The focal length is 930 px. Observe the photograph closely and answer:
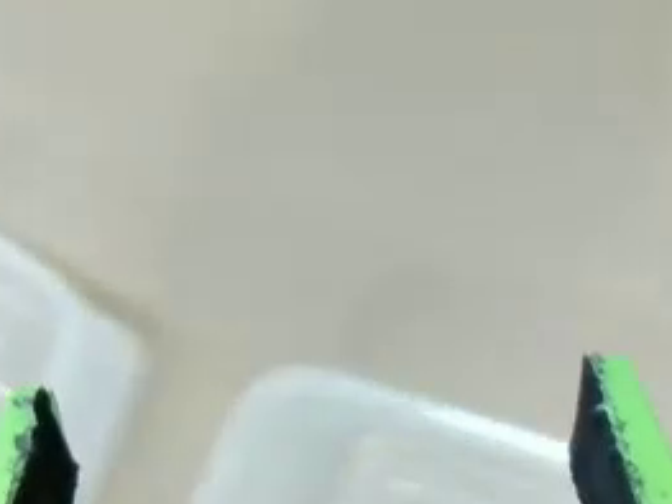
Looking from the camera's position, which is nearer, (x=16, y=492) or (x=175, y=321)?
(x=16, y=492)

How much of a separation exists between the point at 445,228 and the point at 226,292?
0.483 ft

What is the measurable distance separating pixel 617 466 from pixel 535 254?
40.2 centimetres

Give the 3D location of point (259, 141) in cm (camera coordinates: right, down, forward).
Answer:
(-5.0, -7.2, 60.4)

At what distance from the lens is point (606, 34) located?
527 millimetres

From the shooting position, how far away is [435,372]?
1.702 feet

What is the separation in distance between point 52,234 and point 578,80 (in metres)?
0.384

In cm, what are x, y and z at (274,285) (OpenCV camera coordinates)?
(-3.8, 2.1, 57.4)

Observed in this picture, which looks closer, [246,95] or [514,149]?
[514,149]

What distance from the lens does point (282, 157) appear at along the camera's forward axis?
594mm

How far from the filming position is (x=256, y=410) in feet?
1.468

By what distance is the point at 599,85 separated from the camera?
0.521m

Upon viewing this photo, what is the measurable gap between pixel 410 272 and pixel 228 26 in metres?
0.230

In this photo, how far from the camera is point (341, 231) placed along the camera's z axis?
0.564 metres

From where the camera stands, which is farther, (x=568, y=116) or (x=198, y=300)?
(x=198, y=300)

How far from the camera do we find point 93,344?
0.617 m

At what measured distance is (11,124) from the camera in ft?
2.309

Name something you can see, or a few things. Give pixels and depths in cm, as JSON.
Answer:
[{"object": "basket", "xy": [369, 436], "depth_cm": 52.4}]
